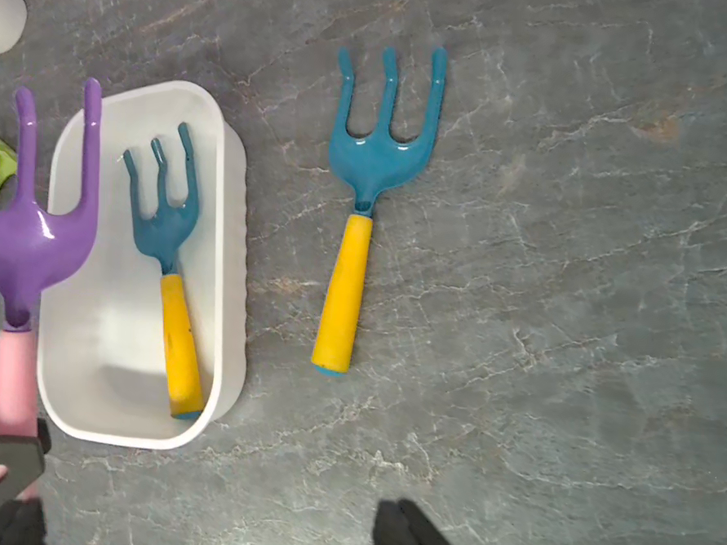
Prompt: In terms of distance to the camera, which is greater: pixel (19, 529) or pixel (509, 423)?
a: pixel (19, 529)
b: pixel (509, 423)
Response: b

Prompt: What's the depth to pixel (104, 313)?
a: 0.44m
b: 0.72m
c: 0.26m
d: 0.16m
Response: a

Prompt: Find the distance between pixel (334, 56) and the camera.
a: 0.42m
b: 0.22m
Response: a

